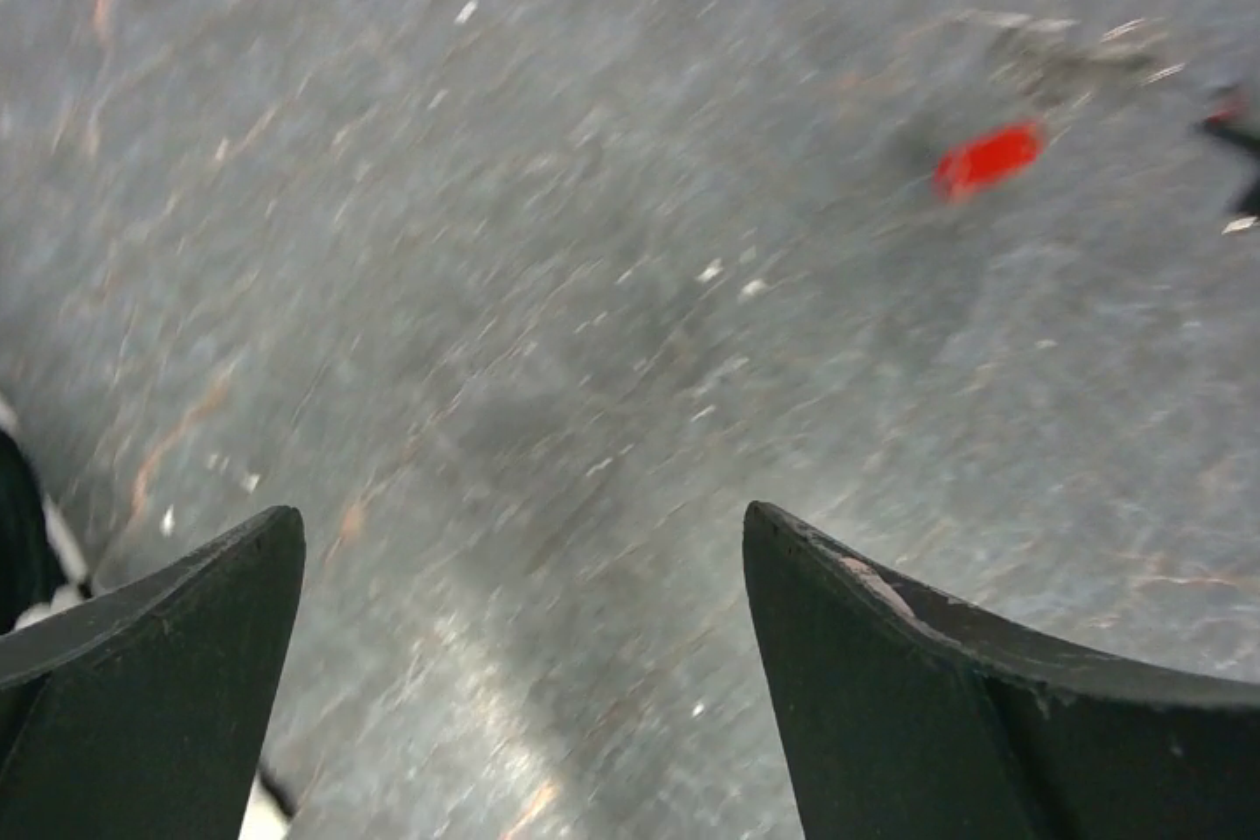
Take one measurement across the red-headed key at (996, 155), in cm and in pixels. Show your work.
Real span ≈ 6.5 cm
Edges: (937, 183), (1042, 135)
Span in pixels = √((1042 − 937)² + (183 − 135)²) = 115 px
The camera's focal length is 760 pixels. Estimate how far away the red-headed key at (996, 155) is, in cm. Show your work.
Distance from the camera = focal length × real span ÷ span in pixels = 760 × 6.5 ÷ 115 = 43.0 cm
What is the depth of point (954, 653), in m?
0.078
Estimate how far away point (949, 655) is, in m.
0.077
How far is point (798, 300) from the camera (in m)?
0.405
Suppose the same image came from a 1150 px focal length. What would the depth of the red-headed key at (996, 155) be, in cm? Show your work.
Distance from the camera = focal length × real span ÷ span in pixels = 1150 × 6.5 ÷ 115 = 65.0 cm
